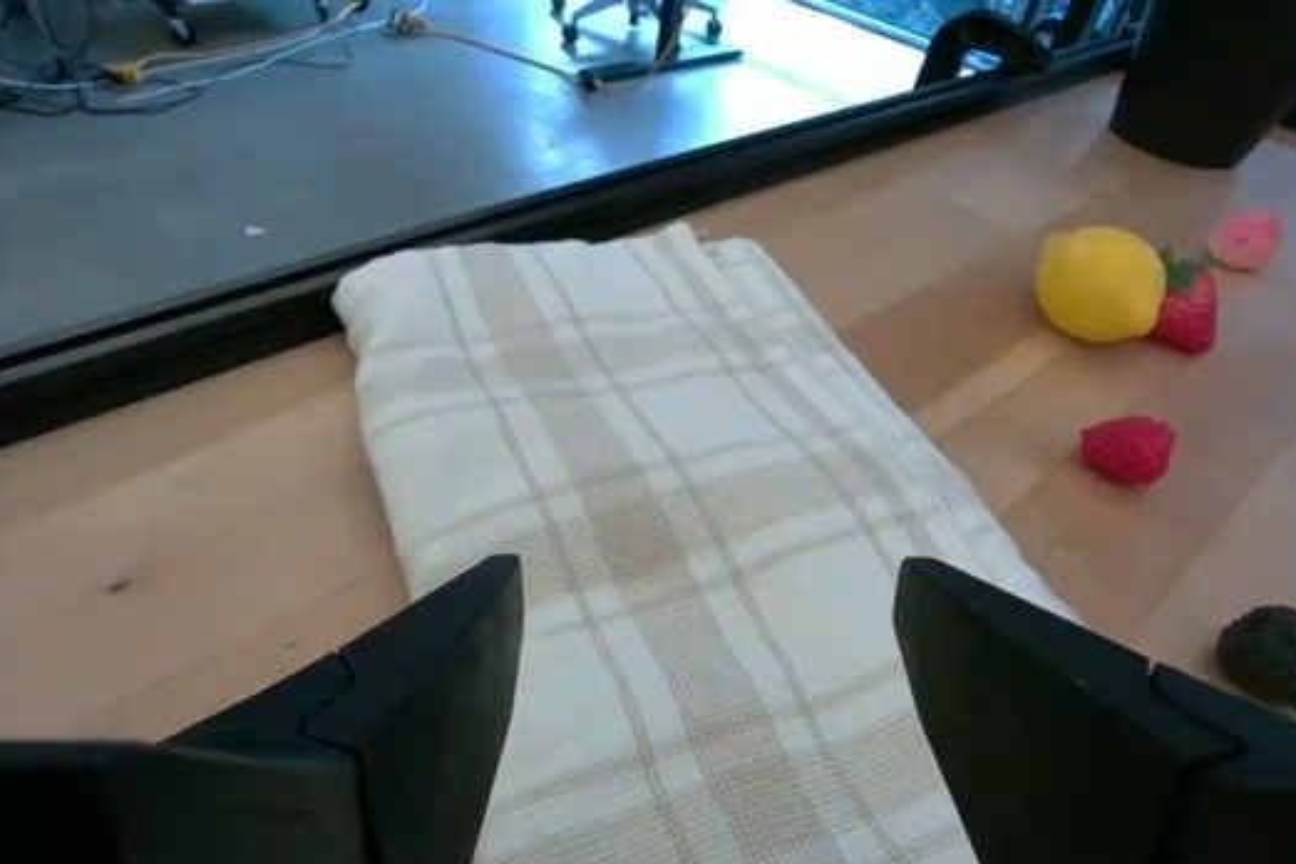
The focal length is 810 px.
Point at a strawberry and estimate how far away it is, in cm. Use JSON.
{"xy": [1128, 445], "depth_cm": 27.2}
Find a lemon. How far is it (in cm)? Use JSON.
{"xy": [1101, 271], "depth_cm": 32.1}
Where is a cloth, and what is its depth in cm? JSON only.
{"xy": [631, 425], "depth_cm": 24.8}
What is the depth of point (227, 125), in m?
2.203
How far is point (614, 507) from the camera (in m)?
0.225
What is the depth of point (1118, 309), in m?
0.321
